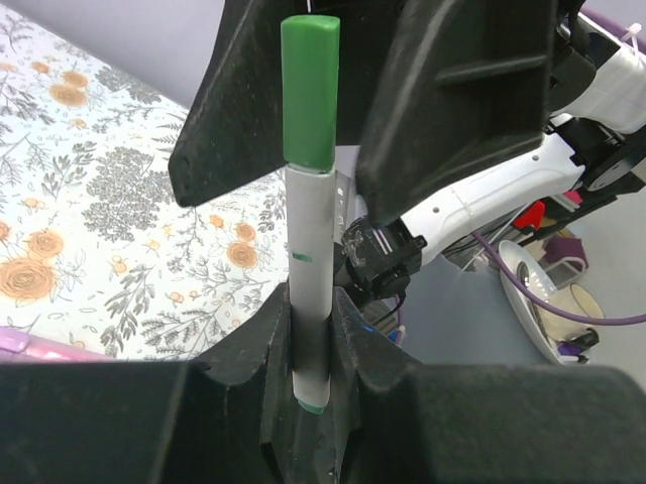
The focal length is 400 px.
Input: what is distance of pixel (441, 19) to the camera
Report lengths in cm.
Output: 8.0cm.
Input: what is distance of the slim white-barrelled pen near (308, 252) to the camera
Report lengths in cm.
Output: 10.4cm.
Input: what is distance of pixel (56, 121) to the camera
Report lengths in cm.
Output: 46.3cm.
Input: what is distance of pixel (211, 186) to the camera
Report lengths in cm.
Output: 11.0cm.
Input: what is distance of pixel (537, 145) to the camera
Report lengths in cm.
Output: 11.5cm.
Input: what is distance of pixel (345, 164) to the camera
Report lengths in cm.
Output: 72.2cm.
